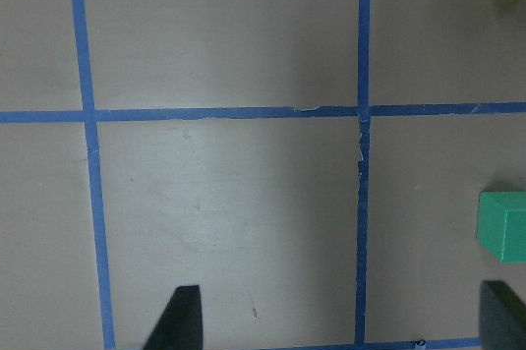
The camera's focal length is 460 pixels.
1. Quick sanity check: is the green block at (518,225) closer than 20 cm to the end effector tips? Yes or no?
no
